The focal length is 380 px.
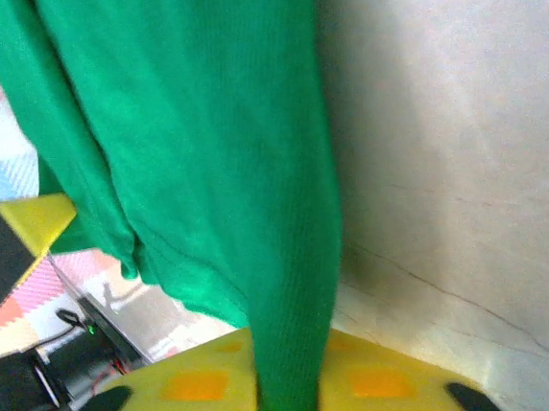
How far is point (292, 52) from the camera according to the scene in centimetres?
6.4

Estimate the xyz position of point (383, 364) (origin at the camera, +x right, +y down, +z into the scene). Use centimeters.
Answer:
(2.0, 3.0, 7.0)

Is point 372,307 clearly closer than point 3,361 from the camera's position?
Yes

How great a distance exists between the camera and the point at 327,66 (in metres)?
0.06

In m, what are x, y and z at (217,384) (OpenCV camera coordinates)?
(-0.010, 0.033, 0.069)

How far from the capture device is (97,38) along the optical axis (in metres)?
0.11

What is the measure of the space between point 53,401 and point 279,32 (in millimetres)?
462

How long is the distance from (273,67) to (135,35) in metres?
0.05

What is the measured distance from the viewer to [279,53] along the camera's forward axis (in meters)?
0.07

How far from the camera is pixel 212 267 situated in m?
0.13

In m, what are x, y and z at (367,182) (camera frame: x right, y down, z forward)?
(0.016, -0.004, 0.065)

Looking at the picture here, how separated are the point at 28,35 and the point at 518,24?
0.16m

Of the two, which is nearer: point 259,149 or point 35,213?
point 259,149

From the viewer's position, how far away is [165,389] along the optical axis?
0.07m

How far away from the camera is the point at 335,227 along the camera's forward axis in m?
0.07

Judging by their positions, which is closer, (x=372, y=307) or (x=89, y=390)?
(x=372, y=307)

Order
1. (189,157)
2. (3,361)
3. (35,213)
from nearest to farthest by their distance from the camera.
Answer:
(189,157) < (35,213) < (3,361)

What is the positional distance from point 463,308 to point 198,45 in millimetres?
69

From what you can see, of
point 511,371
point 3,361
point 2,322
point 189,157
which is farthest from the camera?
point 2,322

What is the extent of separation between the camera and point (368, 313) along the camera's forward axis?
0.266ft

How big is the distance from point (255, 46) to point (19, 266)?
213 mm

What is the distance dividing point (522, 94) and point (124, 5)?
0.09 metres

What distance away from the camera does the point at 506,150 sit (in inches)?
1.81
